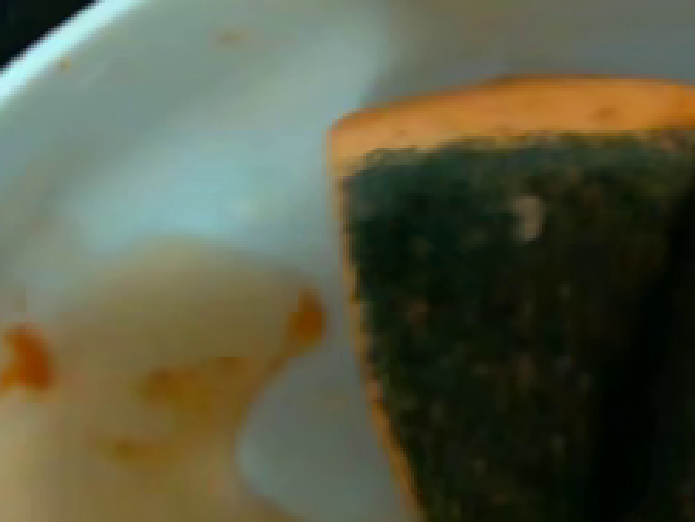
Please report the distance between the lens and pixel 100,293.
[1] 2 cm
[2] 5 cm
[3] 10 cm
[3]
Distance of pixel 358,103 from the lens?
[1] 10 cm
[2] 3 cm
[3] 2 cm
[4] 5 cm
[1]
Has pixel 321,483 got more than 7 cm of space between it and the camera?
[1] No
[2] Yes
[2]
distance from camera to pixel 148,480?
[1] 10 cm
[2] 16 cm
[1]
Give me the depth of pixel 282,327.
[1] 26 cm
[2] 16 cm
[3] 10 cm
[4] 6 cm
[3]
What's the camera's distance to pixel 236,43?
[1] 16 cm
[2] 9 cm
[2]
